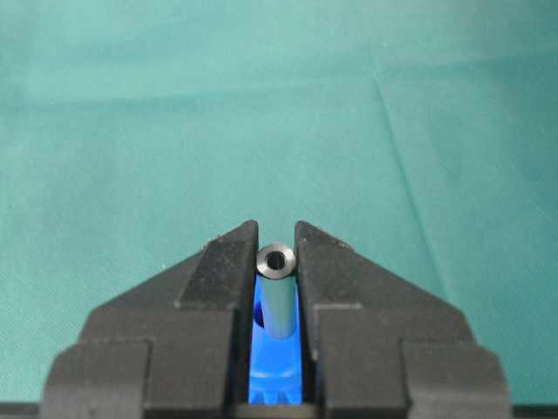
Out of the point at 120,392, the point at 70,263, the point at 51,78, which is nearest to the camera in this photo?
the point at 120,392

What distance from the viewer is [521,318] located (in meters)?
0.260

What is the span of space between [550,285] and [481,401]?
8.55 inches

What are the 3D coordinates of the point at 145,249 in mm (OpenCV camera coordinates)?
(-65, 16, 281)

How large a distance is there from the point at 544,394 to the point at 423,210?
0.333 feet

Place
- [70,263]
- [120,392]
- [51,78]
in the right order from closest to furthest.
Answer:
[120,392], [70,263], [51,78]

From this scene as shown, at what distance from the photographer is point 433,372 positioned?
79 millimetres

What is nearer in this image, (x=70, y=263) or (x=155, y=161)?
(x=70, y=263)

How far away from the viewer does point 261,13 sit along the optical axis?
0.377 m

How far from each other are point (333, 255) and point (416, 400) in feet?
0.157

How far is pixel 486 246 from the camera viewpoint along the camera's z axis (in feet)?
0.919

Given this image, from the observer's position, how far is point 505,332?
0.840ft

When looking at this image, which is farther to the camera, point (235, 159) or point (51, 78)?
point (51, 78)

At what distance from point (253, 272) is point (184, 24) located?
0.279 meters

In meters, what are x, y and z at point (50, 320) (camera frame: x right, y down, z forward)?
(-0.104, 0.047, 0.261)

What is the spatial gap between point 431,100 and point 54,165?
0.217m

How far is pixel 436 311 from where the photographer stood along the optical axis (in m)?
0.094

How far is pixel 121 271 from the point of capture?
27.4 centimetres

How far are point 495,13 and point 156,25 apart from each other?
0.225m

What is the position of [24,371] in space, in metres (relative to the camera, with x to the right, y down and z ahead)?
(-0.110, 0.067, 0.248)

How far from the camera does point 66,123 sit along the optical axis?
12.81 inches

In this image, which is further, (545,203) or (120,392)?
(545,203)

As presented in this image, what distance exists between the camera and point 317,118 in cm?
32.7
